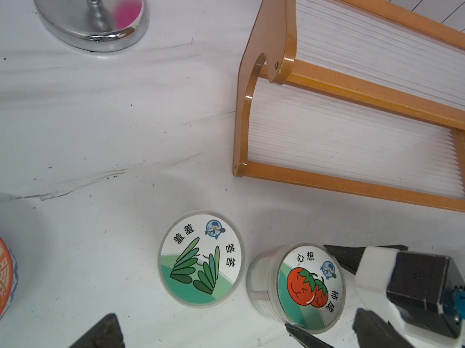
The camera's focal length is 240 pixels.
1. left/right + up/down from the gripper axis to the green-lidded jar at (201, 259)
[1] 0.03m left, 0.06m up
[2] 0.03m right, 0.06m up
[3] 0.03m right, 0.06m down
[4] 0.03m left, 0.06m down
4
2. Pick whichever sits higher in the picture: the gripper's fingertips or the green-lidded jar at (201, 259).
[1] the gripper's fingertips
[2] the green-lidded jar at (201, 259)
2
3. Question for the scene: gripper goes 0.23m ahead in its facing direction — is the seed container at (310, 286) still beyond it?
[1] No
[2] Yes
1
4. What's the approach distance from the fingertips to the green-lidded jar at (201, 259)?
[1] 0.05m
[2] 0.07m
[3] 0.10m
3
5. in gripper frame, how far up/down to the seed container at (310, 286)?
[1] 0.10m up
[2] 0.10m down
2
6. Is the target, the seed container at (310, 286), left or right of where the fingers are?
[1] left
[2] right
2
